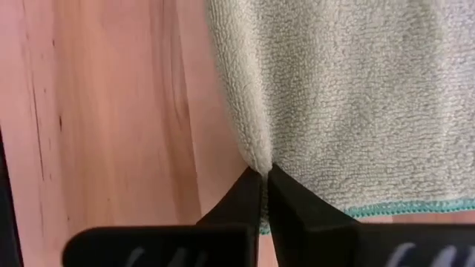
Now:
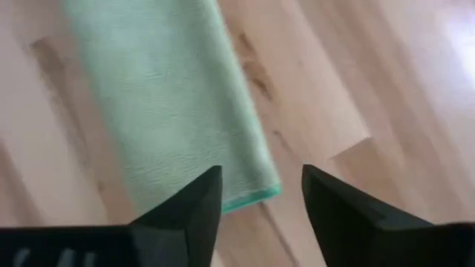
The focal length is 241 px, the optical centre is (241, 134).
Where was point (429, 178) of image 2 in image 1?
out of view
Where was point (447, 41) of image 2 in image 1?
out of view
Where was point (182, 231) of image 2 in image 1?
on the gripper
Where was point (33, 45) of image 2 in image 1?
out of view
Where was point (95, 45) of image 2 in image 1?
out of view
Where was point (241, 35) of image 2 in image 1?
out of view
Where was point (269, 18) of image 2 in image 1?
out of view
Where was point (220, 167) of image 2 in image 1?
on the gripper
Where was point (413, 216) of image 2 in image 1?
on the gripper
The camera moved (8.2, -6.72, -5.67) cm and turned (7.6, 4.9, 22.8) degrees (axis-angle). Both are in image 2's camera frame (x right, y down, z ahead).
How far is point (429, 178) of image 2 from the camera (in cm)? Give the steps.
Match in image 1: out of view, so can't triangulate
Estimated depth ≈ 16.8 cm
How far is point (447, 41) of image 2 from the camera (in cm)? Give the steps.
Match in image 1: out of view, so can't triangulate
Estimated depth ≈ 17.1 cm
